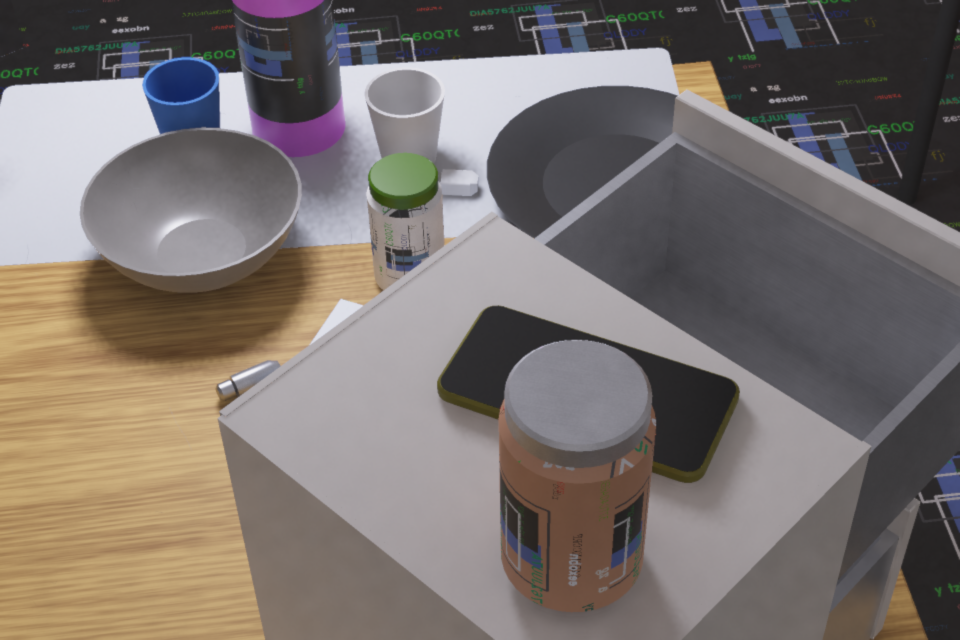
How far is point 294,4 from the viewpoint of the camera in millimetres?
1335

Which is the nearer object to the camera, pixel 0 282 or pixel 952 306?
pixel 952 306

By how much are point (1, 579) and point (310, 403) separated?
42.1cm

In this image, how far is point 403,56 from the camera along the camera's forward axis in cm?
259.6

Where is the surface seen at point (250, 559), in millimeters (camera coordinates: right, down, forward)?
(-133, 139, 915)

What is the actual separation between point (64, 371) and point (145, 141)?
0.226m

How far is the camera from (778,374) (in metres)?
1.042

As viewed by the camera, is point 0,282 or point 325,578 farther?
point 0,282

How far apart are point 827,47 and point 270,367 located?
1606 millimetres

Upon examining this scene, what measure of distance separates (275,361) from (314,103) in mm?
279

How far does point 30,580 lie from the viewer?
1.134 metres

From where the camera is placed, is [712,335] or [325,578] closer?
[325,578]

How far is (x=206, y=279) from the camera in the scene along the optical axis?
127.0cm

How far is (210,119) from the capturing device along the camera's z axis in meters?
1.402

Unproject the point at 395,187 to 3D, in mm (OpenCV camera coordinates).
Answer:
(-67, -105, 1247)

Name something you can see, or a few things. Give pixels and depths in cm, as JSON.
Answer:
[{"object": "jar", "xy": [575, 474], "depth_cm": 66.3}, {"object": "plug", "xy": [458, 182], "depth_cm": 140.1}]

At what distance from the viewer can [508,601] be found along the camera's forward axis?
2.443ft

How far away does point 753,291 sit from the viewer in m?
1.056
